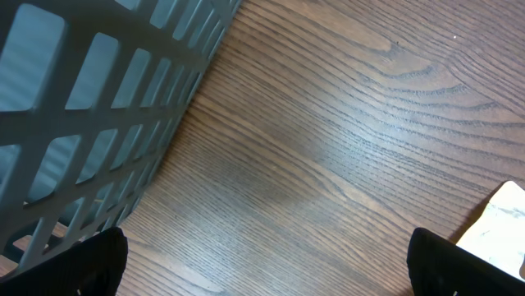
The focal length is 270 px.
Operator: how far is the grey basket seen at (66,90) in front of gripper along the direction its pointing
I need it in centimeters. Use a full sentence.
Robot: For the fingertips to be even with the grey basket, the arm must advance 0.8 cm.
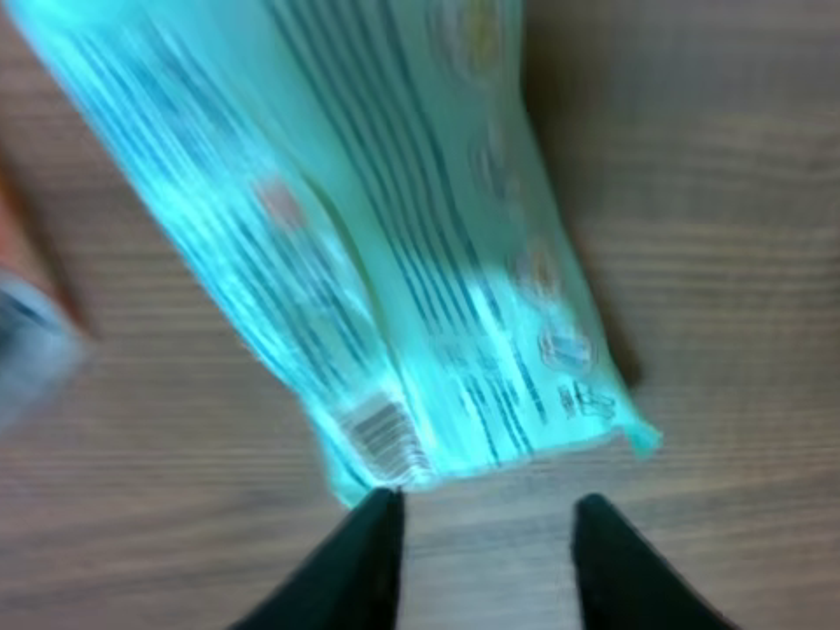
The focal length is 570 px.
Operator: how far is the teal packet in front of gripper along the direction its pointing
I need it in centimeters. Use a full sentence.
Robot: For the fingertips to be even with the teal packet, the arm must advance 2.4 cm.
